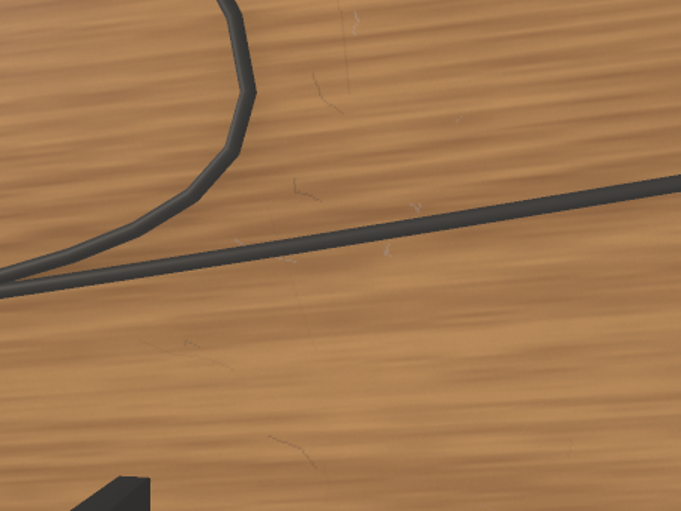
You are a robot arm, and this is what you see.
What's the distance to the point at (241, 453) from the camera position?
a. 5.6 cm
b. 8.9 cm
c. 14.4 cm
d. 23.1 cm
d
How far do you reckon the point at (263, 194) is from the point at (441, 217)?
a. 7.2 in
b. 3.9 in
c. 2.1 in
c
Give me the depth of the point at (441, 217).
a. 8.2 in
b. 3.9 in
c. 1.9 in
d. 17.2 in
a
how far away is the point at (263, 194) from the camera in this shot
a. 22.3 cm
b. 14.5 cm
a
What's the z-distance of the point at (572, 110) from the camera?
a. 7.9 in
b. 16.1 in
a
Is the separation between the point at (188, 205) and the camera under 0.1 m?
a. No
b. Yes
a
